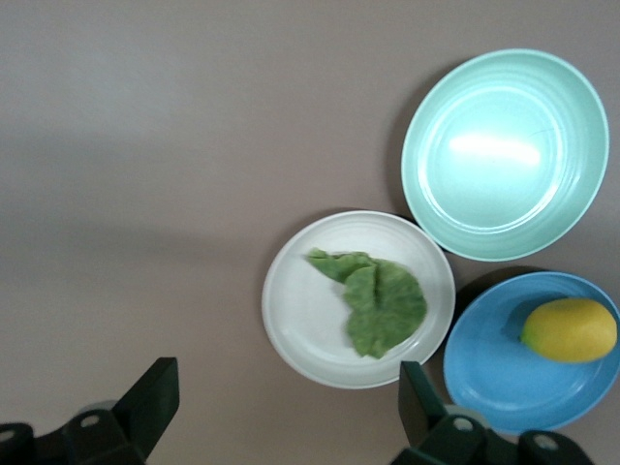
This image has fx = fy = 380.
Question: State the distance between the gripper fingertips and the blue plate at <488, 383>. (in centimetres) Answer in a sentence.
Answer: The straight-line distance between the gripper tips and the blue plate at <488, 383> is 36.0 cm.

